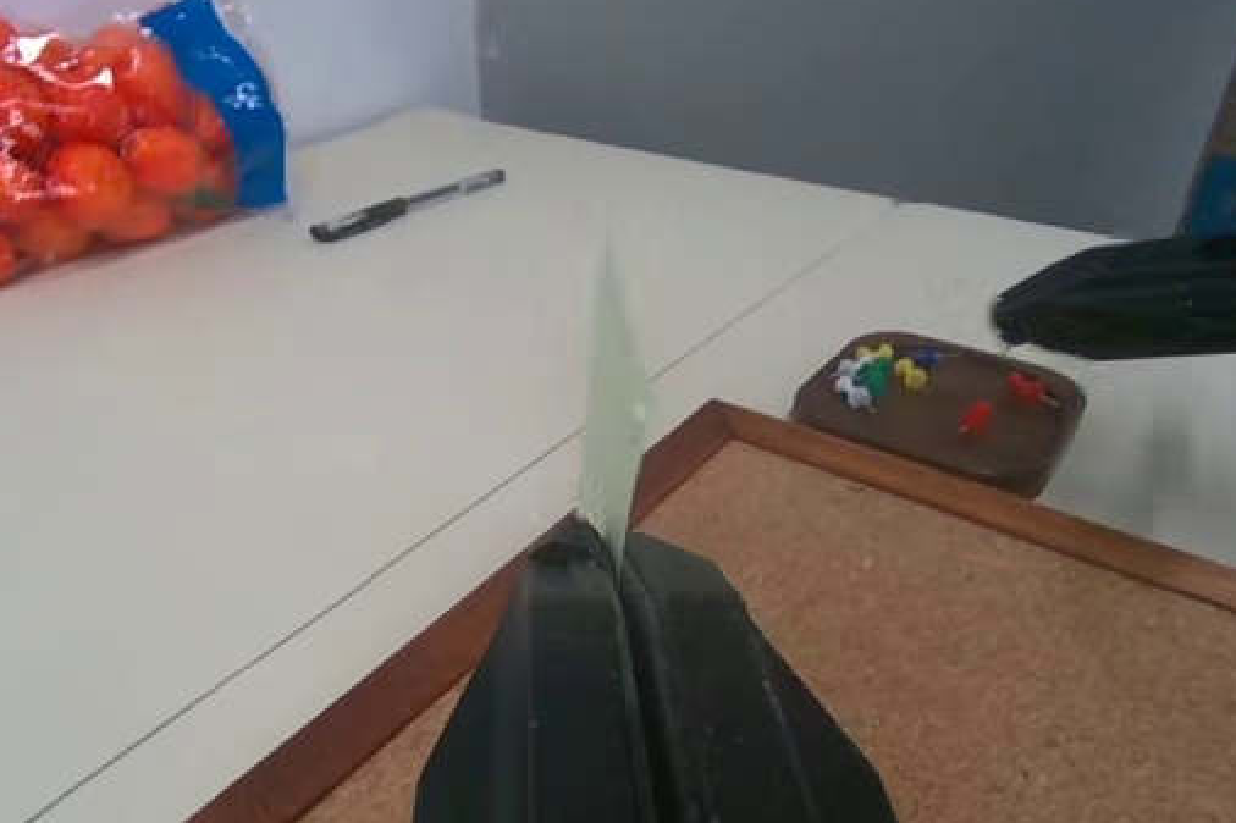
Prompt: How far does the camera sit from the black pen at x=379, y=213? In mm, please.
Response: 552 mm

